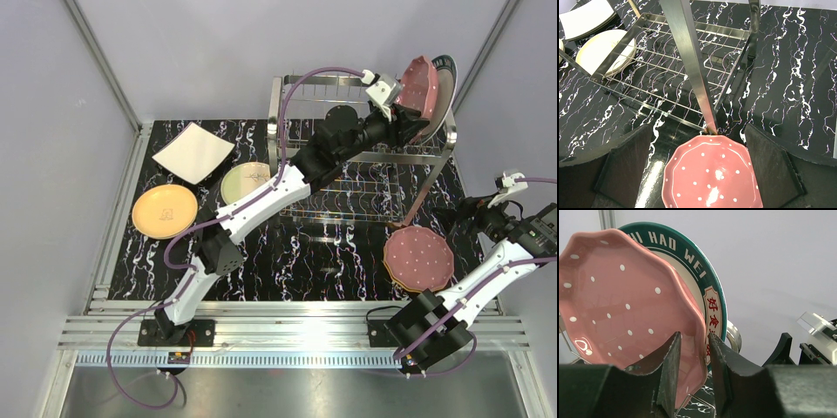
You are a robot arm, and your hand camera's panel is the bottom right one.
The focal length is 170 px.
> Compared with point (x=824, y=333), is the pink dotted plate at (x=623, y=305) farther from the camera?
no
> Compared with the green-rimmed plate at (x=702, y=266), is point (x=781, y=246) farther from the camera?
yes
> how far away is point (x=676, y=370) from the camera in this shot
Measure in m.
0.123 meters
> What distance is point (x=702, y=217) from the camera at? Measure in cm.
41.6 centimeters
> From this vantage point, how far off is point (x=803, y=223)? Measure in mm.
353 millimeters
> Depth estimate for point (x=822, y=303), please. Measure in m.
0.410 meters
